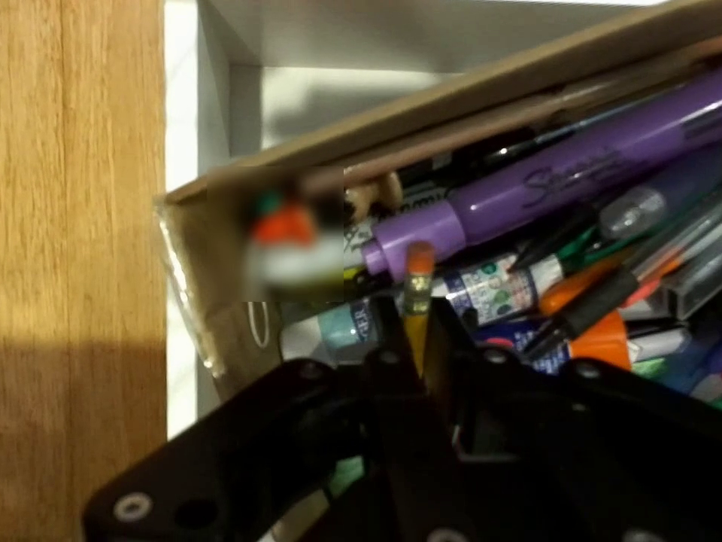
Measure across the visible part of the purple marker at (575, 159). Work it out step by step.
Physical span: about 1.7 cm
Endpoints: (566, 138), (591, 196)
Span in pixels = sqrt((591 - 566)^2 + (196 - 138)^2) = 63 px
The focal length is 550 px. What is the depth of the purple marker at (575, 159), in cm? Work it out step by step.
Depth = focal length * physical span / span in pixels = 550 * 1.7 / 63 = 14.8 cm
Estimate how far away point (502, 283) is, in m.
0.177
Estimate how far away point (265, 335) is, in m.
0.170
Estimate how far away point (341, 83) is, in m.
0.330
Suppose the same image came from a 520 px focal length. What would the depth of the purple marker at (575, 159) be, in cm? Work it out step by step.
Depth = focal length * physical span / span in pixels = 520 * 1.7 / 63 = 14.0 cm
